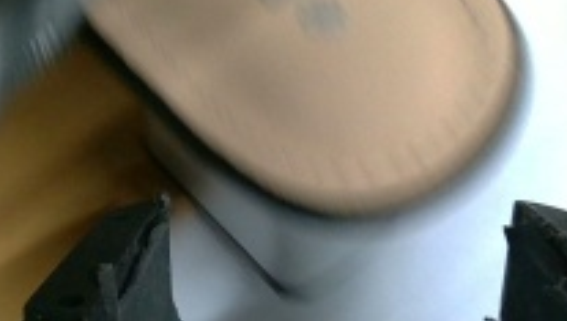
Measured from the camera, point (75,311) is 68 mm away.
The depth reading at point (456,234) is 148 mm.
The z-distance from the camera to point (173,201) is 141 mm.
